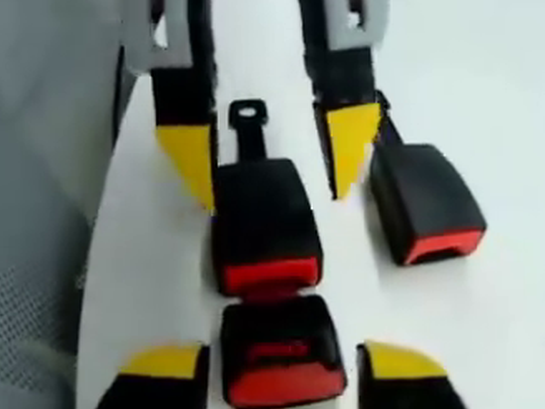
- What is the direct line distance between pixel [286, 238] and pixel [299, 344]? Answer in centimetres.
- 5.1cm
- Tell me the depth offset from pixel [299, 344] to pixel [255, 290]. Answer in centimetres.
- 2.8cm
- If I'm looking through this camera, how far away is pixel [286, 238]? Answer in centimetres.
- 16.5cm
